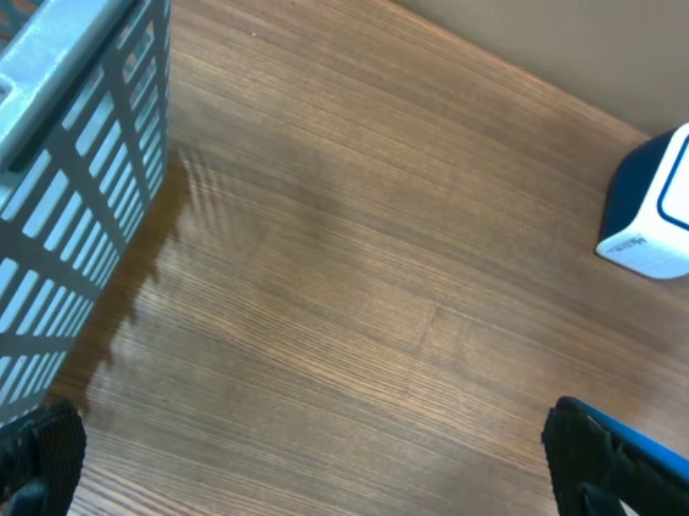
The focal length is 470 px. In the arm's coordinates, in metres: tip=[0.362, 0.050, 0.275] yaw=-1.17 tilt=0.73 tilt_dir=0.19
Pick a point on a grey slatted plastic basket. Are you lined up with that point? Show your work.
Grey slatted plastic basket: pixel (17, 126)
Where the gripper would land if lowered vertically: (248, 390)
Error right in the image: about -0.068 m
Error up in the image: about 0.065 m
Image right, in the arm's axes = (cos(yaw), sin(yaw)) = (cos(-1.17), sin(-1.17)) = (0.390, -0.921)
Image up, in the arm's axes = (-sin(yaw), cos(yaw)) = (0.921, 0.390)
Move = error right * image right + error up * image up = -0.068 * (0.390, -0.921) + 0.065 * (0.921, 0.390) = (0.033, 0.088) m
Goal = tip + move = (0.362, 0.050) + (0.033, 0.088) = (0.395, 0.138) m
Length of the move = sqrt(0.033^2 + 0.088^2) = 0.094 m
Lined up (within 0.02 m)? 0.094 >= 0.02, so no
